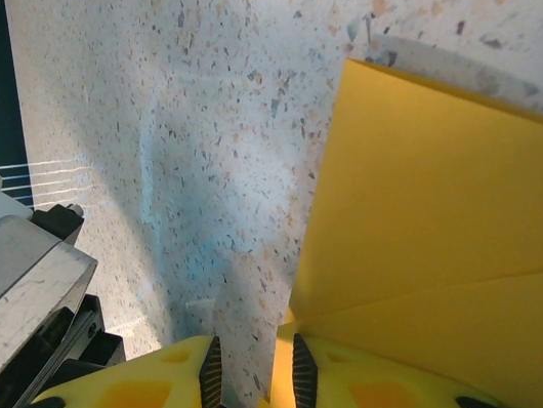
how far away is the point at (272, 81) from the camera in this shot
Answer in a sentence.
The camera sees the point at (272, 81) at a depth of 9.6 cm.
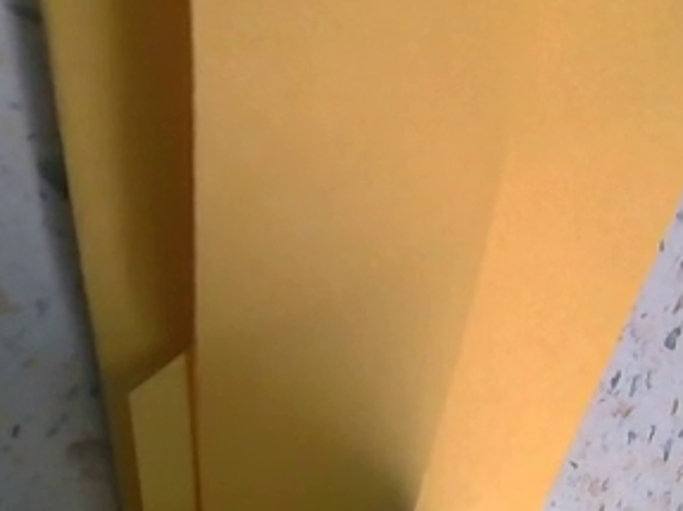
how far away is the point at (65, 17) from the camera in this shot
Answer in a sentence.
The camera sees the point at (65, 17) at a depth of 5.8 cm.
